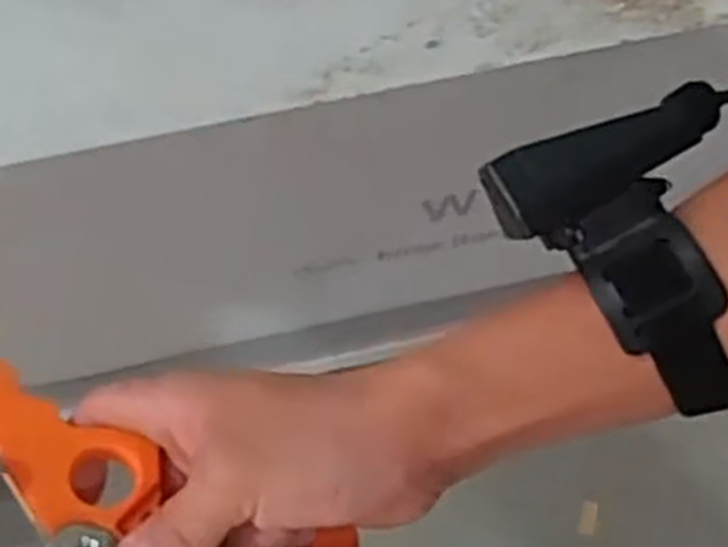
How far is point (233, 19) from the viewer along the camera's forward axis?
81.3cm

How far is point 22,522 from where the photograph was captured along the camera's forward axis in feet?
1.177

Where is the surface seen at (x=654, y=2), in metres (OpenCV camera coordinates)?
(0.218, -0.204, 0.796)

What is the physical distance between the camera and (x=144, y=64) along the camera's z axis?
2.630 feet

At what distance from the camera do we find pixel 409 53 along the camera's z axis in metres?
0.783

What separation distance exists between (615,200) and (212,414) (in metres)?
0.150

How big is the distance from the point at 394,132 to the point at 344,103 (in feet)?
0.176

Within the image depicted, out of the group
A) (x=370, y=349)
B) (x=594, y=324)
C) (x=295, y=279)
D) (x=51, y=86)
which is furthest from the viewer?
(x=370, y=349)

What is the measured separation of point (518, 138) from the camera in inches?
33.32

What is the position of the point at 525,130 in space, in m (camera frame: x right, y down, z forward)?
(0.127, -0.112, 0.837)

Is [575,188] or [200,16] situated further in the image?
[200,16]

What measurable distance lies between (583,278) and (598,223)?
2.2cm

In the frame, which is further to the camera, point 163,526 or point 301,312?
point 301,312

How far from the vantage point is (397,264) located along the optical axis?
968 millimetres

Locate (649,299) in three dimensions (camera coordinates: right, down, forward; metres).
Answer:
(0.088, 0.008, 0.328)

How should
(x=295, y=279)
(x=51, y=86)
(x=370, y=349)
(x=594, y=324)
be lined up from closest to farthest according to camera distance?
1. (x=594, y=324)
2. (x=51, y=86)
3. (x=295, y=279)
4. (x=370, y=349)

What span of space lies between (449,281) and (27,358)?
407 mm

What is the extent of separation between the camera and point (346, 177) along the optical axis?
2.828 ft

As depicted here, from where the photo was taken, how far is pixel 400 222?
0.924 meters

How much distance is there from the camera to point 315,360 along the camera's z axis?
1071mm

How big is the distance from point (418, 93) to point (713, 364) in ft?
1.579

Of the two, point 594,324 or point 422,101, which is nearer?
point 594,324

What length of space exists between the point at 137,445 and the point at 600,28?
531 mm
